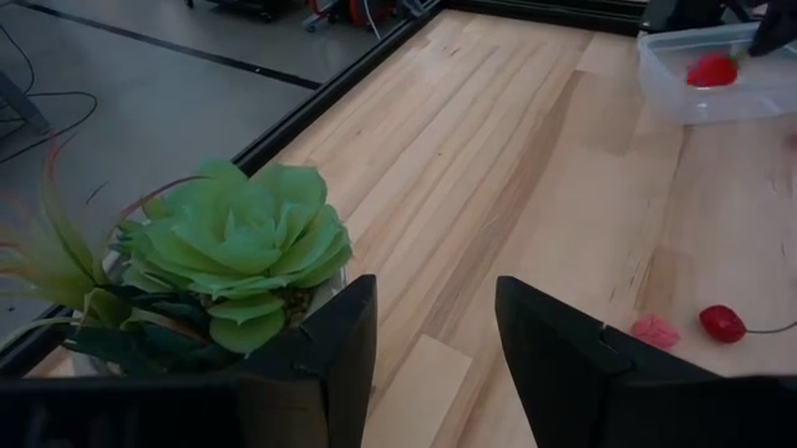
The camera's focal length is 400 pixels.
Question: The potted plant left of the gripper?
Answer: Yes.

